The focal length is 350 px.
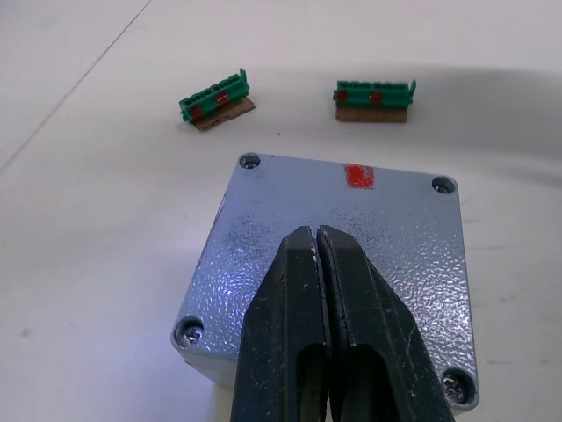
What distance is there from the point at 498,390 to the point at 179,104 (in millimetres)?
203

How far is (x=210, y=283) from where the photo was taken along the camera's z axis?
0.09 meters

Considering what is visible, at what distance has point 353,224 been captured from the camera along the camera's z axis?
10.5 centimetres

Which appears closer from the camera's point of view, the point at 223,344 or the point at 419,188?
the point at 223,344

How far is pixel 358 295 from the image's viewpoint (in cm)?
6.9

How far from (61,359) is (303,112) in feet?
0.57

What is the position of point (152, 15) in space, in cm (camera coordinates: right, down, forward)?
(-11.1, -16.8, 29.6)

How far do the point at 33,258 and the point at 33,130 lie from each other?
0.327 ft

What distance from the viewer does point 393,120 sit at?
0.675 feet

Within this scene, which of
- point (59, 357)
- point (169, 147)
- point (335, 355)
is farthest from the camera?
point (169, 147)

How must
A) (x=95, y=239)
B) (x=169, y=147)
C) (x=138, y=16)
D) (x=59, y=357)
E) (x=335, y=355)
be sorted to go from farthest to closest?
(x=138, y=16), (x=169, y=147), (x=95, y=239), (x=59, y=357), (x=335, y=355)

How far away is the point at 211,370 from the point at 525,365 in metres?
0.11

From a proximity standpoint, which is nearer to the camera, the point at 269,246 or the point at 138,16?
the point at 269,246

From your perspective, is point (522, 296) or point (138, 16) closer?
point (522, 296)

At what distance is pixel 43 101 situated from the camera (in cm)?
23.0

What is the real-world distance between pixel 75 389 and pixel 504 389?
150 millimetres

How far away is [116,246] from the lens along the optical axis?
15.7cm

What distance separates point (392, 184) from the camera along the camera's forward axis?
0.11 metres

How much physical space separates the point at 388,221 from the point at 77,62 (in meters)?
0.26

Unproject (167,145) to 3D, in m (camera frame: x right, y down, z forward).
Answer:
(-0.066, -0.037, 0.201)

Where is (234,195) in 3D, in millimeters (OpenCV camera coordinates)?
(-15, -5, 113)

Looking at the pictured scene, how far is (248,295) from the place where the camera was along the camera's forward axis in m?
0.09

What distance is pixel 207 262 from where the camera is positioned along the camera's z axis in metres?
0.10
